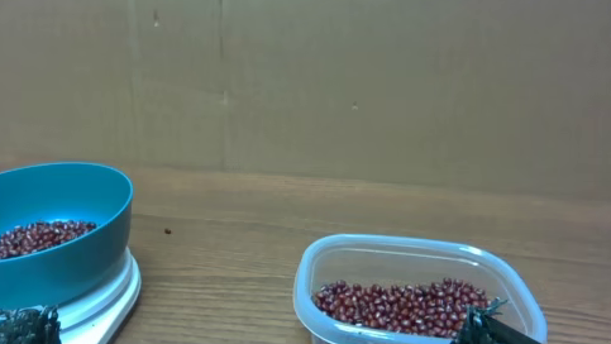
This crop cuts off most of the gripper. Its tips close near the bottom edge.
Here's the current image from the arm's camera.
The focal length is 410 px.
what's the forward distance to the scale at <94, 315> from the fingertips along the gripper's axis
Along the gripper's pointing direction, the scale at <94, 315> lies ahead of the fingertips by 7.0 inches.
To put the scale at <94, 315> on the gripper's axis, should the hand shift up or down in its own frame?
In the tool frame, pointing straight at the scale at <94, 315> requires the gripper to move down.
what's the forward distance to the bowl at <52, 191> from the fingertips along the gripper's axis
Along the gripper's pointing direction, the bowl at <52, 191> lies ahead of the fingertips by 11.6 inches.
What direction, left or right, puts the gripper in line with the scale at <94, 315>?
To grasp the scale at <94, 315>, the jaws have to slide left.
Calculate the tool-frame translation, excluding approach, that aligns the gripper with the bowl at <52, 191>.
Aligning the claw with the bowl at <52, 191> in the gripper's frame takes 8.3 inches left and 4.3 inches down.
